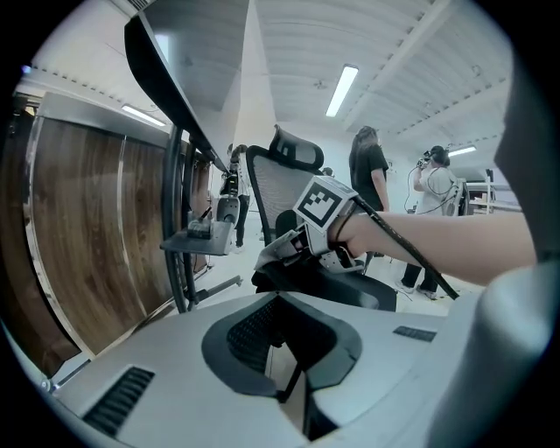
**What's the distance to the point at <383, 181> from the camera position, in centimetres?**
81 cm

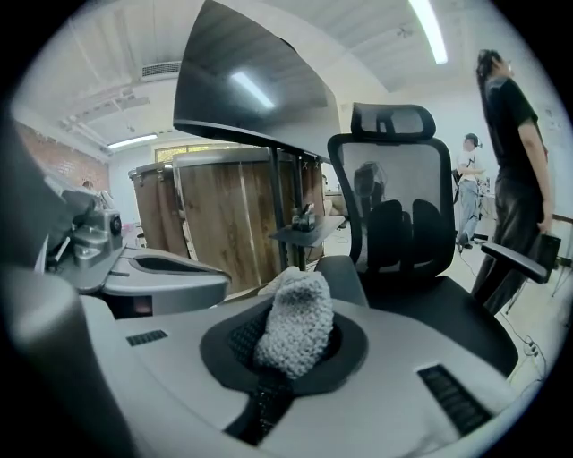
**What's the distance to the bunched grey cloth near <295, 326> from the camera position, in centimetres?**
7 cm

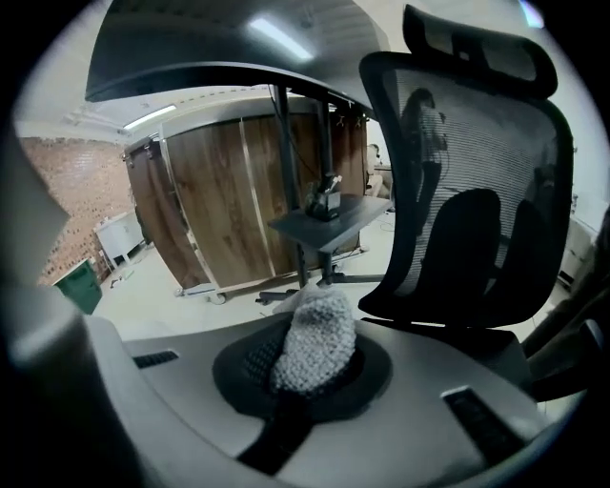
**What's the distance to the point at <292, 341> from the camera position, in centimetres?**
8 cm

